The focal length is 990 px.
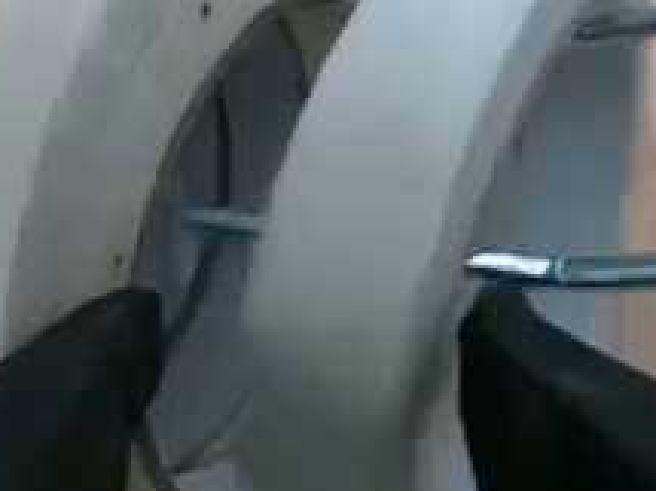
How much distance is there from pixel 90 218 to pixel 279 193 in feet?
0.064

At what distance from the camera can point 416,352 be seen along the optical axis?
3.90 inches

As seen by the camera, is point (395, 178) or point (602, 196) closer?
point (395, 178)

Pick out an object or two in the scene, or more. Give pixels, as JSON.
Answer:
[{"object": "silver hook", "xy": [590, 269]}]

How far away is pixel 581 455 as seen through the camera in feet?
0.266

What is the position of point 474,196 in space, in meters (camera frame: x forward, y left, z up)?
(0.102, -0.014, 0.005)

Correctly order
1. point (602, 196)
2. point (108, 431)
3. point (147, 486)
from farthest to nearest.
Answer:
point (602, 196), point (147, 486), point (108, 431)

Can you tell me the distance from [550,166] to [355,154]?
77 mm

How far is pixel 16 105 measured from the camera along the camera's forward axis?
0.304 ft

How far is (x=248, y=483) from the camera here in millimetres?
109

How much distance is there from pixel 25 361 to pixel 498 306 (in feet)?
0.156

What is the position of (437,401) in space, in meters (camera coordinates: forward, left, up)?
(0.109, -0.011, -0.016)

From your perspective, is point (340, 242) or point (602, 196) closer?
point (340, 242)

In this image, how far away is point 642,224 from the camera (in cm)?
41.8

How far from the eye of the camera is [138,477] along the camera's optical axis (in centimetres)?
10.9

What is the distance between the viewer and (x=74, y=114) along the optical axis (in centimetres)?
9.3

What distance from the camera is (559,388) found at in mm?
85

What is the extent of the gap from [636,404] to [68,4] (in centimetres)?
6.3
